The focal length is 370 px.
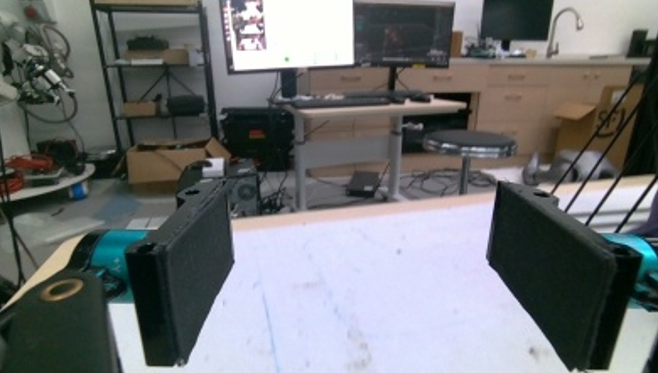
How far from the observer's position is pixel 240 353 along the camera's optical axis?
249 millimetres

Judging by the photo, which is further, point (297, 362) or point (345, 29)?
point (345, 29)

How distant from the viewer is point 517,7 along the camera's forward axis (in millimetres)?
3075

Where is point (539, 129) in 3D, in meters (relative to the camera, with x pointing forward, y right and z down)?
(2.951, 1.694, -0.464)

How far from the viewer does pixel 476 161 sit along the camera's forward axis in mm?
2911

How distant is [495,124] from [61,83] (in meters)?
3.102

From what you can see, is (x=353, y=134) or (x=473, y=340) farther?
(x=353, y=134)

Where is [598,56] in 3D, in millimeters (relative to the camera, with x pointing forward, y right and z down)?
(3261, 2405, -1163)

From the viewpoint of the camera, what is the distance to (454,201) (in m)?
0.555

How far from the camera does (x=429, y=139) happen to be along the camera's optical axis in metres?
1.314

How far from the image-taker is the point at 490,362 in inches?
9.46

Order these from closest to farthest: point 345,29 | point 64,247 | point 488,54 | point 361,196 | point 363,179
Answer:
1. point 64,247
2. point 345,29
3. point 361,196
4. point 363,179
5. point 488,54

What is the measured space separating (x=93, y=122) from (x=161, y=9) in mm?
1011

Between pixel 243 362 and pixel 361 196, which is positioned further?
pixel 361 196

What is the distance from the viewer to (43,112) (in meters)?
2.636

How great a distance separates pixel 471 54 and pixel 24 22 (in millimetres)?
3197

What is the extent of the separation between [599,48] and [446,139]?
3.251 meters

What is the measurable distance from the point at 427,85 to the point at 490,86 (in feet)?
1.738

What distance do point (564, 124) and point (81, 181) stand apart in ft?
11.522

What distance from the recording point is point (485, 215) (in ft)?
1.531

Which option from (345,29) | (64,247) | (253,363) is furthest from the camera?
(345,29)

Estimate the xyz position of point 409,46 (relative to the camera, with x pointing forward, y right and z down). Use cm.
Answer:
(188.8, 41.4, -72.6)

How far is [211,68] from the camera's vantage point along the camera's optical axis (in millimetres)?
2806
